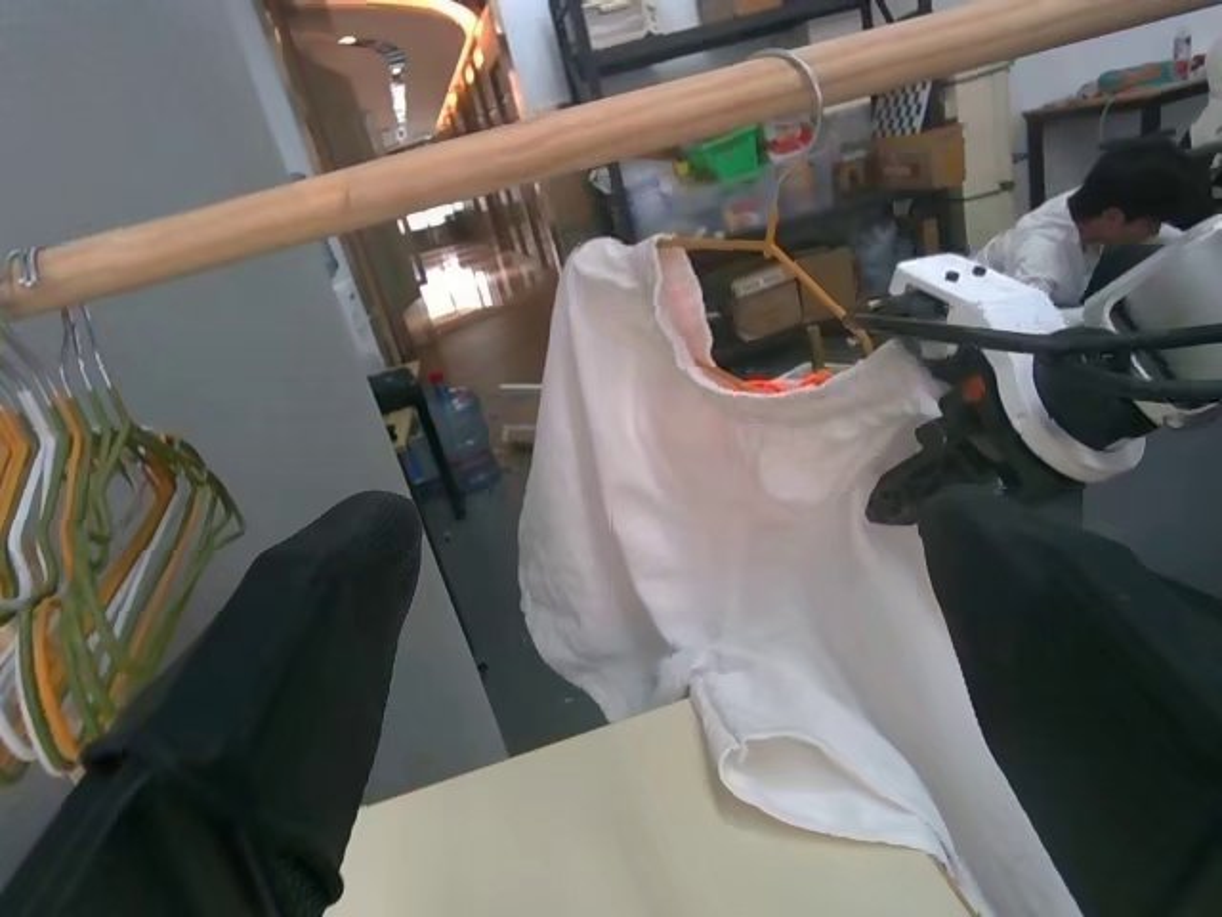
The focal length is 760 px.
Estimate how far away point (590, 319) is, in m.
0.476
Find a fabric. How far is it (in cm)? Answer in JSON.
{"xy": [707, 562], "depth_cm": 47.3}
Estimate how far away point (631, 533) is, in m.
0.490
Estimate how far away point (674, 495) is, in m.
0.478
